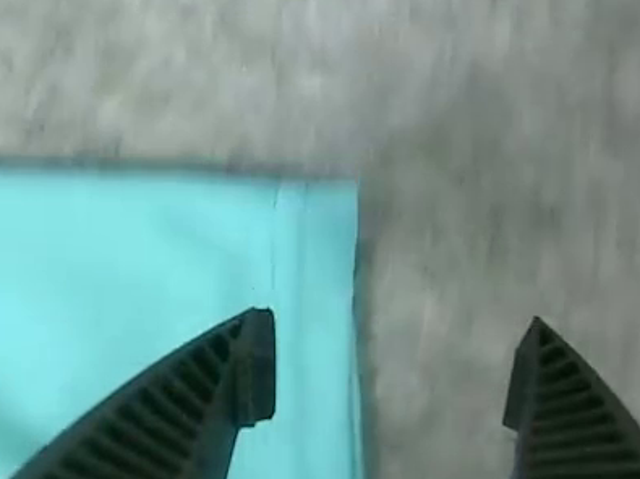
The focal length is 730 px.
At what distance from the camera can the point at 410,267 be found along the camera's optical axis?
177 mm

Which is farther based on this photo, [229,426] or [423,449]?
[423,449]

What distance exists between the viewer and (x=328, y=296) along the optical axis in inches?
6.93

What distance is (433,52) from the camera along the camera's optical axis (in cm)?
16.9

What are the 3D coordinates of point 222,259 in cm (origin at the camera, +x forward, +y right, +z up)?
(17.3, -2.3, -0.5)

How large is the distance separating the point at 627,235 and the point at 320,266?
76mm

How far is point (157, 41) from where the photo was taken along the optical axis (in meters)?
0.164

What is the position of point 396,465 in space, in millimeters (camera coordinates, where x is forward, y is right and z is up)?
(186, 19, -57)

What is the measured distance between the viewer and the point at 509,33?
16.9 centimetres

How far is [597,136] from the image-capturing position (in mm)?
175

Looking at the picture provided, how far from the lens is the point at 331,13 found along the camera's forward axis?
16.6 cm

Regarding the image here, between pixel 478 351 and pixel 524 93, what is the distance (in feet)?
0.211

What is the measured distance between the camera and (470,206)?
0.577 feet

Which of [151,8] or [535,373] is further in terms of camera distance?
[151,8]

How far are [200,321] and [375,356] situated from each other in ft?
0.143

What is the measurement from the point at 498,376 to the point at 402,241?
0.042m

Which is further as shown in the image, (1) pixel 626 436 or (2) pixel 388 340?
(2) pixel 388 340
